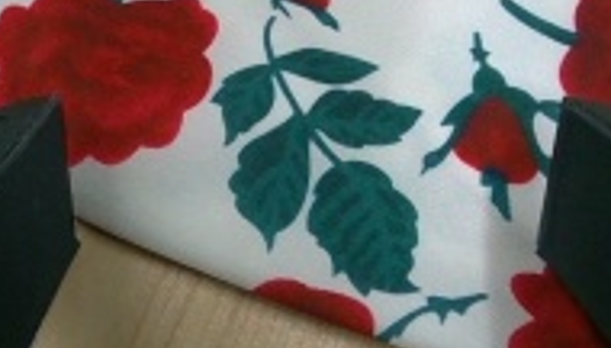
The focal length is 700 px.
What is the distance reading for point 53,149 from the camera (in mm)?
79

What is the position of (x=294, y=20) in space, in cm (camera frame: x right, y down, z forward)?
(-0.2, -2.6, 11.7)

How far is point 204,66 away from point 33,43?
25 mm

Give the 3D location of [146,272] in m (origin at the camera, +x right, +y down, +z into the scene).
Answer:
(-0.023, 0.014, 0.101)

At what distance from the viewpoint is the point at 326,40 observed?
0.116 meters

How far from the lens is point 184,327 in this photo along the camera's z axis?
9.8 cm

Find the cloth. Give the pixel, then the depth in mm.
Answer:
[342, 30], 117 mm

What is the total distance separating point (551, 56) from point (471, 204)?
1.11 inches

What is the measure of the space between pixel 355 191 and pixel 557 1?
1.73 inches

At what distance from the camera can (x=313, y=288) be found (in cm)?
10.0

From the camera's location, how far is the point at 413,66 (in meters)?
0.110

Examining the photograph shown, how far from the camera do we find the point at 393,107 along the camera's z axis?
112 mm

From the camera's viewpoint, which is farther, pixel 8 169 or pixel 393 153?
pixel 393 153

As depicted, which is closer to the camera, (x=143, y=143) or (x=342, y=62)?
(x=143, y=143)

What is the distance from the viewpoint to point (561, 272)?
0.299 ft

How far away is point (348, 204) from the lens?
0.345ft
